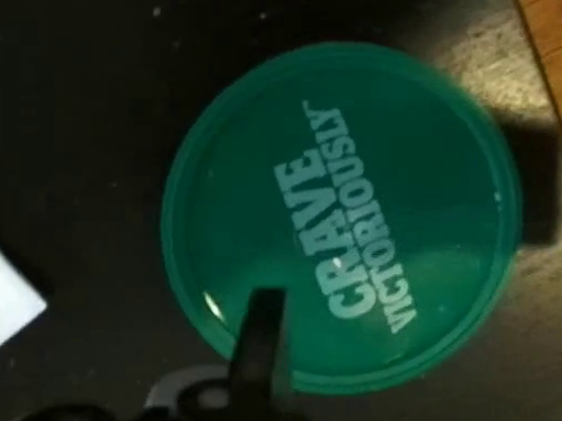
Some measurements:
- pixel 157,307 camera range (centimetres): 21
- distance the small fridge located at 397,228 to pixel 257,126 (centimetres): not found
- estimated depth of pixel 267,265 (centimetres): 20
